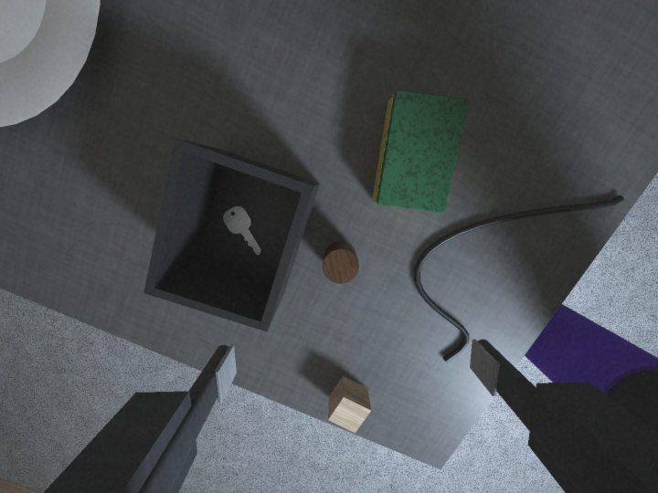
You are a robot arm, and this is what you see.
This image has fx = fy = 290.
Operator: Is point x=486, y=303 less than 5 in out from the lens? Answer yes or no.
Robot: No.
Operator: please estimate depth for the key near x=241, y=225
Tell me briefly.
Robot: The estimated depth of the key near x=241, y=225 from the camera is 10.5 in.
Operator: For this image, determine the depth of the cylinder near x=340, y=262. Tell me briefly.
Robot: From where the picture was taken, the cylinder near x=340, y=262 is about 9.7 in away.
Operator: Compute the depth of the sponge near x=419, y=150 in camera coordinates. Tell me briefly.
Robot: The sponge near x=419, y=150 appears at a camera distance of 8.7 in.
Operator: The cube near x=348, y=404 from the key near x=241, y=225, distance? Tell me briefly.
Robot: The distance of the cube near x=348, y=404 from the key near x=241, y=225 is about 7.8 in.
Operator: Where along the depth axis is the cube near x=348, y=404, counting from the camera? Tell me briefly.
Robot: The cube near x=348, y=404 sits 11.0 in from the camera.
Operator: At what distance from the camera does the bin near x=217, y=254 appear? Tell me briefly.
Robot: Along the camera's viewing axis, the bin near x=217, y=254 is 10.9 in out.
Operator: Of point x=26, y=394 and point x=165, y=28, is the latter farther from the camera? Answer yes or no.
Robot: No.
